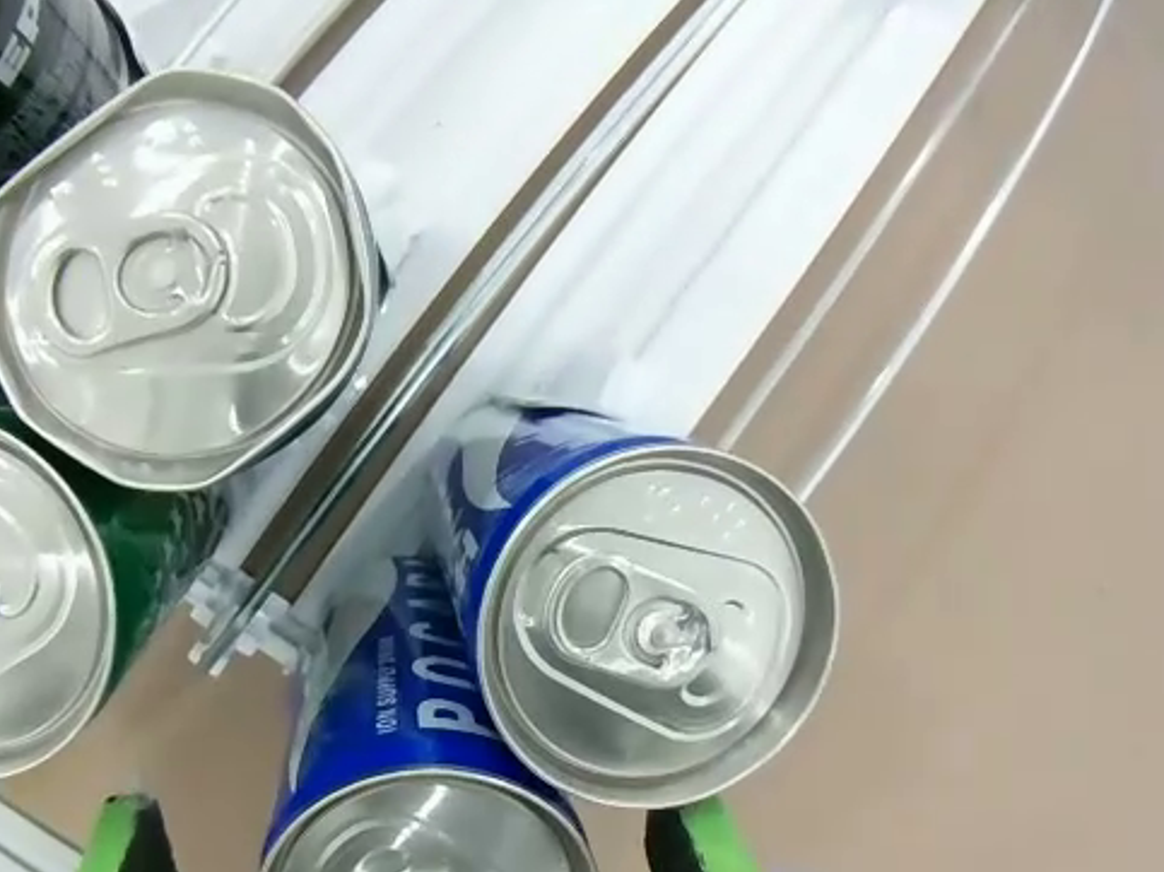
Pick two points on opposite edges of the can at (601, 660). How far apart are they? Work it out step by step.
Real size ≈ 4.8 cm
Edge pixels: (564, 785), (669, 439)
Apparent size = sqrt((669 - 564)^2 + (785 - 439)^2) = 362 px
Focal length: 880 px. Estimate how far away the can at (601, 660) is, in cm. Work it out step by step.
Depth = focal length * real size / apparent size = 880 * 4.8 / 362 = 11.7 cm
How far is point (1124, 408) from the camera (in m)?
0.273
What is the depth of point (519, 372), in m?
0.238
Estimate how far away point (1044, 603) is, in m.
0.285
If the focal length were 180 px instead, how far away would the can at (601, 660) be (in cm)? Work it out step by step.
Depth = focal length * real size / apparent size = 180 * 4.8 / 362 = 2.4 cm
